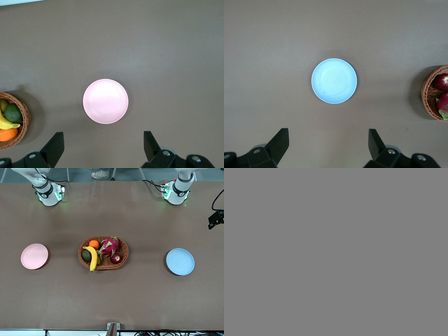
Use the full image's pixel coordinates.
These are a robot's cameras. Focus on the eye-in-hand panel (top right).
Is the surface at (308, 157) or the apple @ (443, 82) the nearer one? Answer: the apple @ (443, 82)
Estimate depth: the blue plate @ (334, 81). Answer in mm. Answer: 609 millimeters
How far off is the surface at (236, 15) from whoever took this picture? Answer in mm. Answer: 586 millimeters
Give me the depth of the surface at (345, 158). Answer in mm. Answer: 659 millimeters
